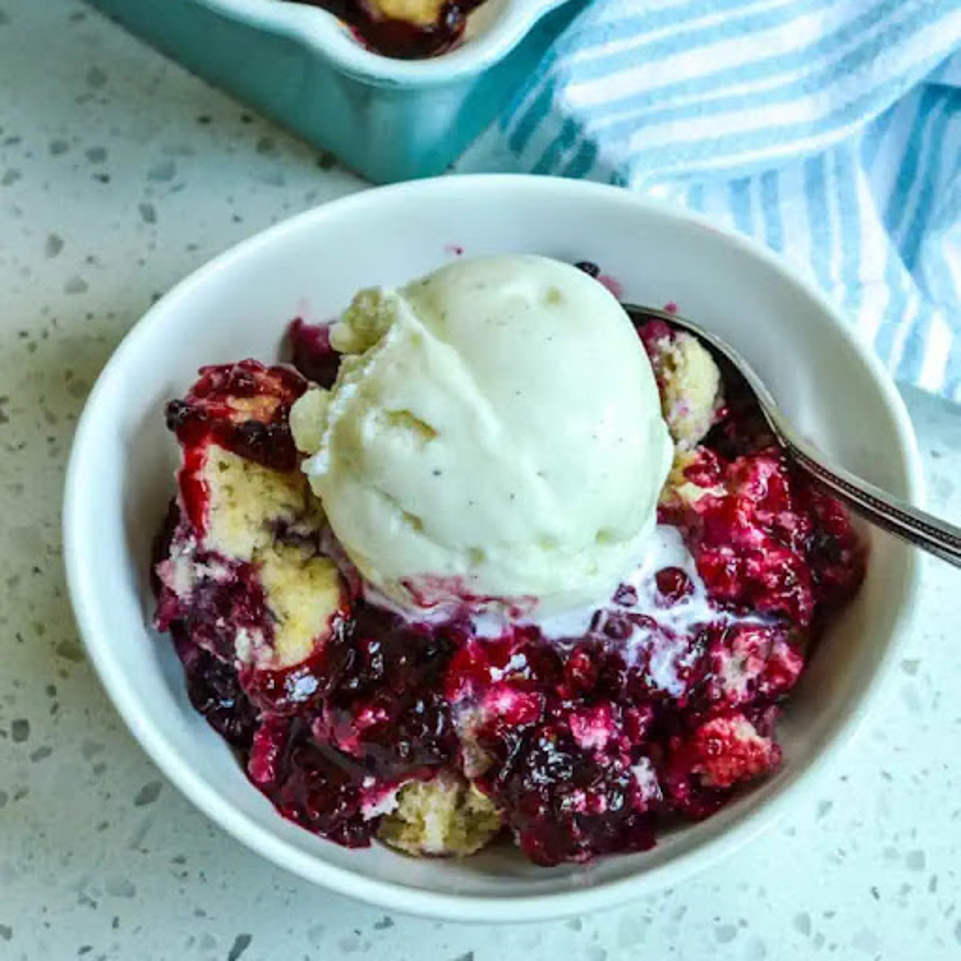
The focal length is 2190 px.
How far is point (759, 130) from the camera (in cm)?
45.4
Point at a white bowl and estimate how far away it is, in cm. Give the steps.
Position in the image: (402, 252)
Edge pixels: (64, 530), (913, 455)
Size in pixels = sqrt((913 - 64)^2 + (530 - 455)^2) = 852 px
Actual size: about 15.5 cm
Depth = focal length * actual size / size in pixels = 2190 * 15.5 / 852 = 39.8 cm
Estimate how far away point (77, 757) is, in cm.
41.5
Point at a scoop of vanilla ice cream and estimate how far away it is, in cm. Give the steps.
Position in the image: (490, 436)
Edge pixels: (333, 342), (652, 526)
Size in pixels = sqrt((652 - 333)^2 + (526 - 342)^2) = 368 px
Actual size: about 6.2 cm
Depth = focal length * actual size / size in pixels = 2190 * 6.2 / 368 = 36.9 cm
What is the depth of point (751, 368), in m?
0.419
